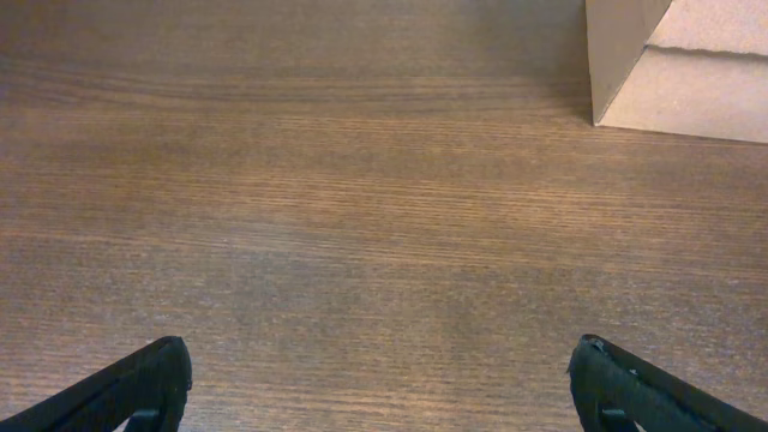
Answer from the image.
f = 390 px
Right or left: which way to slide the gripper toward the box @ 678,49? right
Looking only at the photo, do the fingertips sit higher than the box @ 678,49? no
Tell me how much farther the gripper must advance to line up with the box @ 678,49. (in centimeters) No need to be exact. 13
